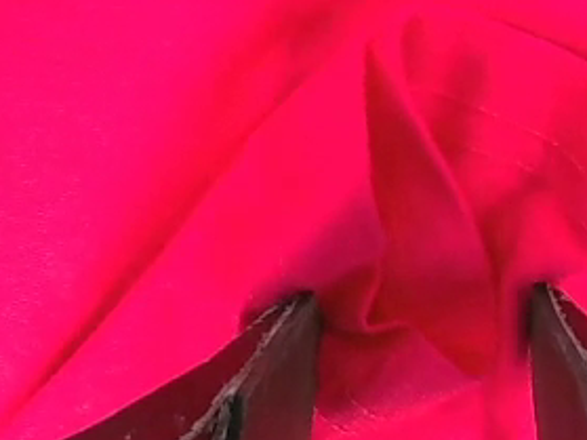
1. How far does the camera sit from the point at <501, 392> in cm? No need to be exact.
16
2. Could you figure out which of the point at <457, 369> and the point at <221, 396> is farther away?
point at <457, 369>
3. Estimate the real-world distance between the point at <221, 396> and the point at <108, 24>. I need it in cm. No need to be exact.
8
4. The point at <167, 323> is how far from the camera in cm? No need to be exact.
16
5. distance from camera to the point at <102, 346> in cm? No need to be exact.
17
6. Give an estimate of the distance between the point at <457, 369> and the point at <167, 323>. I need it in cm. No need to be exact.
6
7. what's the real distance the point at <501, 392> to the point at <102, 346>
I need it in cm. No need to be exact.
8
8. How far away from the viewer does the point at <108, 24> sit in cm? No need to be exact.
15
